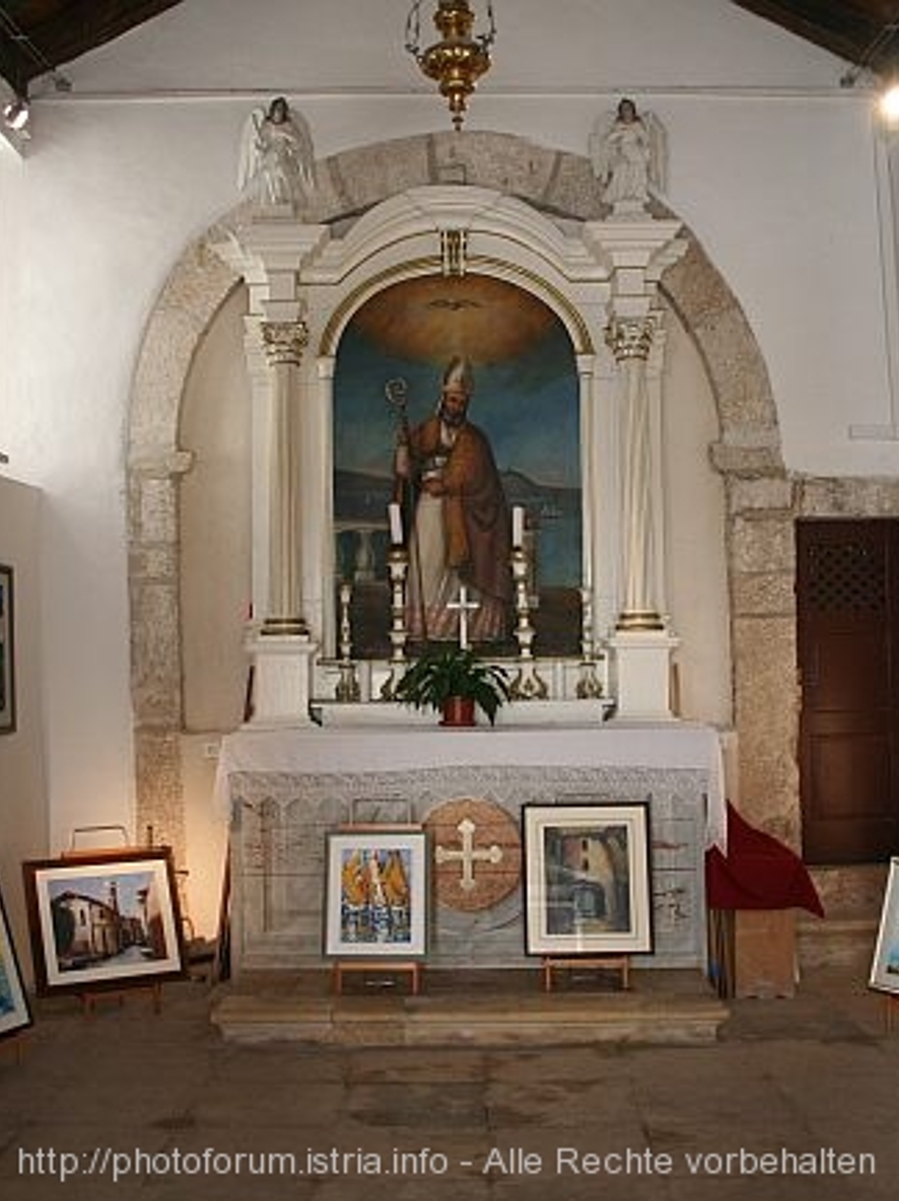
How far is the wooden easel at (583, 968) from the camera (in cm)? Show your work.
Endpoints: (542, 973), (631, 973)
Real size: about 40.0 cm
Size in pixels = 631 - 542 = 89 px
Focal length: about 1520 px
Depth = focal length * real size / size in pixels = 1520 * 40.0 / 89 = 683.1 cm
